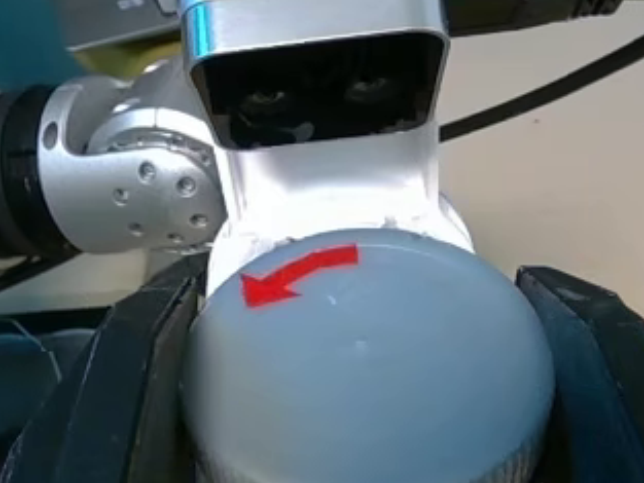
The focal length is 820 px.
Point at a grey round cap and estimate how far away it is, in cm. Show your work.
Location: (371, 381)
Edges: (184, 391), (552, 391)
Span in pixels = 552 − 184 = 368 px
Actual span ≈ 4.6 cm
Depth = focal length × actual span ÷ span in pixels = 820 × 4.6 ÷ 368 = 10.2 cm
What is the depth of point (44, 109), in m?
0.254
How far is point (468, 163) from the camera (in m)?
0.487
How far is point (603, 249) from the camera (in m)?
0.413
